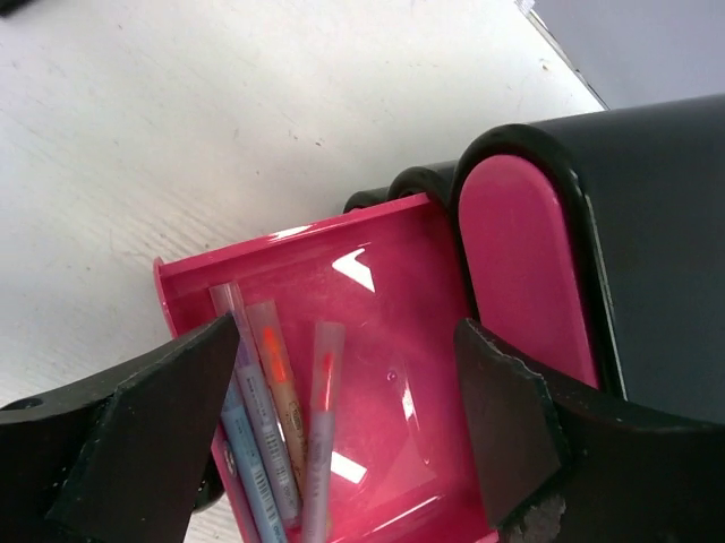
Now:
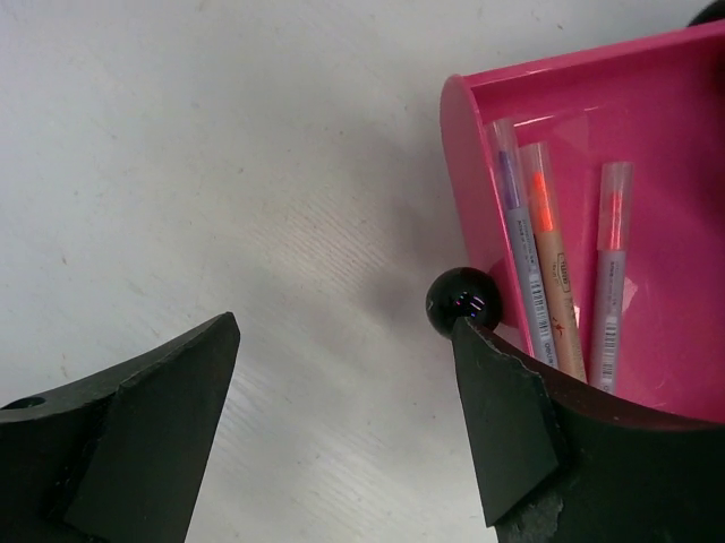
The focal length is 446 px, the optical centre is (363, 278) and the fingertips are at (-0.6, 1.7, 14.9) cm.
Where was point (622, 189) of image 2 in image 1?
[334, 349]
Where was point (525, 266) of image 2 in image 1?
[257, 420]
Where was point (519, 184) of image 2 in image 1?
[248, 342]
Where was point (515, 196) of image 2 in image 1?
[244, 355]
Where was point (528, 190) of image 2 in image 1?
[259, 345]
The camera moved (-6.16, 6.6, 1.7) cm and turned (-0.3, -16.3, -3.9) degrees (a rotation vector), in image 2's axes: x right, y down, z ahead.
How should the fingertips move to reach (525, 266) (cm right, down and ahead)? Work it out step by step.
Same point in image 1: (257, 420)
Lens distortion: small
With the camera's turn undone = (257, 420) rotated by (0.3, 16.3, 3.9) degrees = (377, 410)
Disparity in x = 377 − 525 = -148 px
Pixels from centre = 377 − 363 = 14 px
Depth = (focal length × move right − pixels from centre × move ahead) ÷ disparity = (446 × (-6.16) − 14 × 1.7) ÷ (-148) = (-2747.36 − 23.8) ÷ (-148) = -2771.16 ÷ (-148) = 18.7 cm
Right of the camera = (x − centre x) × depth ÷ focal length = (525 − 363) × 18.7 ÷ 446 = 6.8 cm
Down from the camera = (y − centre y) × depth ÷ focal length = (266 − 278) × 18.7 ÷ 446 = -0.5 cm
From the fingertips = (right, down, depth) − fingertips = (6.8, -0.5, 18.7) − (-0.6, 1.7, 14.9) = (7.4, -2.2, 3.8) cm
Would the fingertips close on that exact spot? no
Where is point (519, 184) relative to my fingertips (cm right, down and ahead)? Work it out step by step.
Same point in image 1: (248, 342)
Lens distortion: small
With the camera's turn undone = (248, 342) rotated by (0.3, 16.3, 3.9) degrees = (373, 334)
Disparity in y = 334 − 184 = 150 px
Pixels from centre = 334 − 278 = 56 px
Depth = (focal length × move down − pixels from centre × move ahead) ÷ disparity = (446 × 6.6 − 56 × 1.7) ÷ 150 = (2943.6 − 95.2) ÷ 150 = 2848.4 ÷ 150 = 19.0 cm
Right of the camera = (x − centre x) × depth ÷ focal length = (519 − 363) × 19.0 ÷ 446 = 6.6 cm
Down from the camera = (y − centre y) × depth ÷ focal length = (184 − 278) × 19.0 ÷ 446 = -4.0 cm
From the fingertips = (right, down, depth) − fingertips = (6.6, -4.0, 19.0) − (-0.6, 1.7, 14.9) = (7.2, -5.7, 4.1) cm
Would the fingertips close on that exact spot? no
